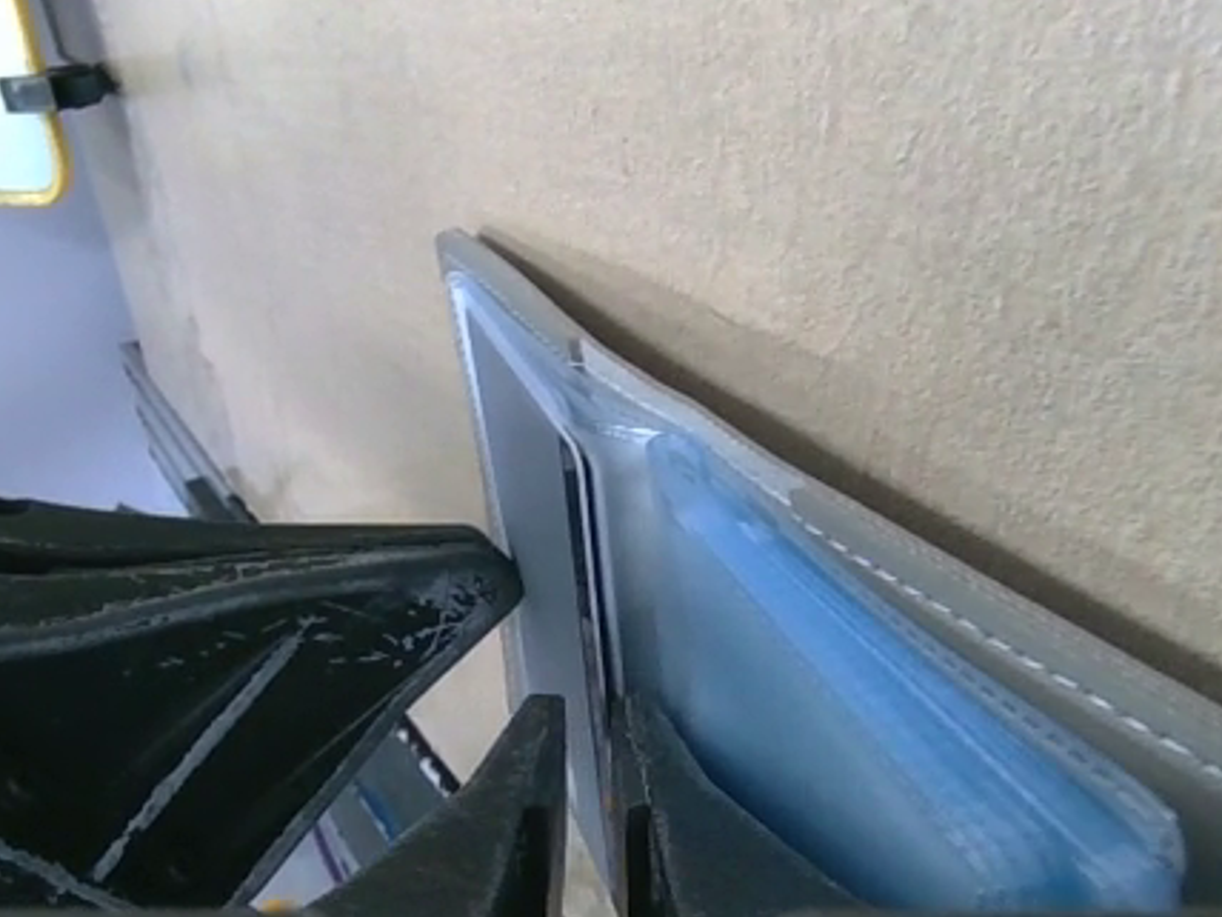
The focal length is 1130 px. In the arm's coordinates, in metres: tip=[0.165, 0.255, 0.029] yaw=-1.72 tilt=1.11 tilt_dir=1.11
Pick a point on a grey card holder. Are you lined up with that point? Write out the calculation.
Grey card holder: at (852, 681)
Spot straight below the gripper: (712, 670)
Error right in the picture ≈ 0.040 m
Error up in the picture ≈ 0.031 m
Picture right, in the arm's axes = (cos(yaw), sin(yaw)) = (cos(-1.72), sin(-1.72)) = (-0.149, -0.989)
Picture up, in the arm's axes = (-sin(yaw), cos(yaw)) = (0.989, -0.149)
Move = error right × picture right + error up × picture up = 0.040 × (-0.149, -0.989) + 0.031 × (0.989, -0.149) = (0.025, -0.044) m
New position = tip + move = (0.165, 0.255) + (0.025, -0.044) = (0.190, 0.211) m
Length of the move = √(0.025² + (-0.044)²) = 0.051 m
Lined up (within 0.02 m)? 0.051 ≥ 0.02, so no
